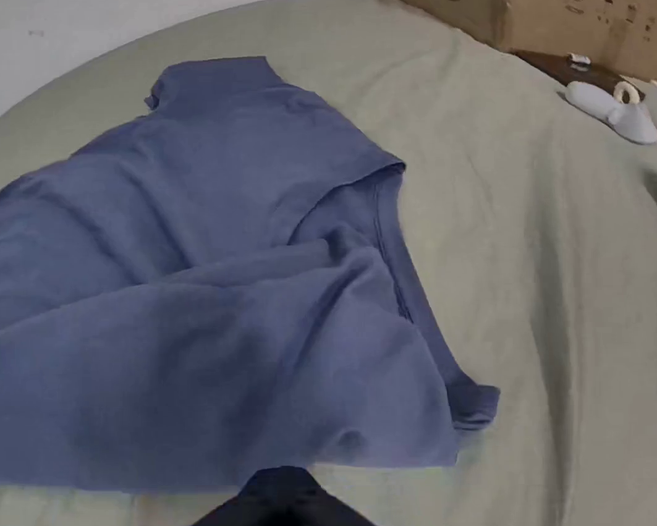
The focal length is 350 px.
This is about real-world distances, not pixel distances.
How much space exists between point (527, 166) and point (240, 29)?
0.582 metres

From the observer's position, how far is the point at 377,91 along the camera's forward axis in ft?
1.168

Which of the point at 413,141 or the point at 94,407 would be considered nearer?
the point at 94,407

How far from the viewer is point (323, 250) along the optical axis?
212mm

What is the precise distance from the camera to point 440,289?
20.5 cm

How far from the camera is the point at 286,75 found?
0.401m

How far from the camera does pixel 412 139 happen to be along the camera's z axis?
0.297 meters

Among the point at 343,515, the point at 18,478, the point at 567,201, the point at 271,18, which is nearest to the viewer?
the point at 343,515

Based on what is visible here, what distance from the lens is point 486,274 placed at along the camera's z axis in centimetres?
21.0

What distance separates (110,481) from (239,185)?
0.216 m

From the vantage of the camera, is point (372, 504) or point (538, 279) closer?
point (372, 504)

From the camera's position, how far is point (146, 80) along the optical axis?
482mm

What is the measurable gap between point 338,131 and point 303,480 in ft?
0.898

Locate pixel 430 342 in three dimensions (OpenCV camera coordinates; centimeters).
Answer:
(5.6, 4.1, 18.2)

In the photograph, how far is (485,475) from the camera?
140 mm

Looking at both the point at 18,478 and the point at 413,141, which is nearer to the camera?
the point at 18,478

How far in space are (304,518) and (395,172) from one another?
9.53 inches

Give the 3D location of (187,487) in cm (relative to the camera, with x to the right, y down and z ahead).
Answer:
(-6.6, 10.7, 13.5)

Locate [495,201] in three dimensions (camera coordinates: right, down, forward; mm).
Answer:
(127, -50, 249)

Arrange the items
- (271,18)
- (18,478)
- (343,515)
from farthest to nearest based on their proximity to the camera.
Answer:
(271,18), (18,478), (343,515)

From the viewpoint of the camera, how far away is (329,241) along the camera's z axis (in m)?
0.223

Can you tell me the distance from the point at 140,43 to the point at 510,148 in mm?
862

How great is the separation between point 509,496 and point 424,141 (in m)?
0.270
